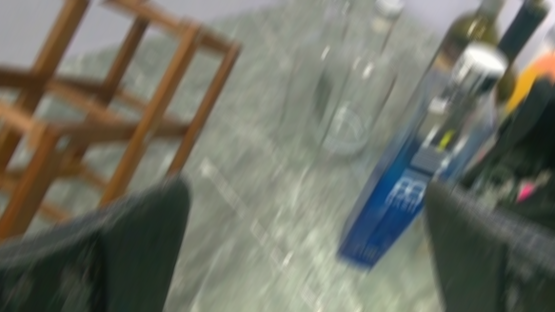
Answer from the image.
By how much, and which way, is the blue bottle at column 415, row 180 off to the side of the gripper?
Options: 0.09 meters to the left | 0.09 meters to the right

0.09 meters to the right

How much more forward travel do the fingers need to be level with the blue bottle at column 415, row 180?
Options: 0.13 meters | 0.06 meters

0.13 meters

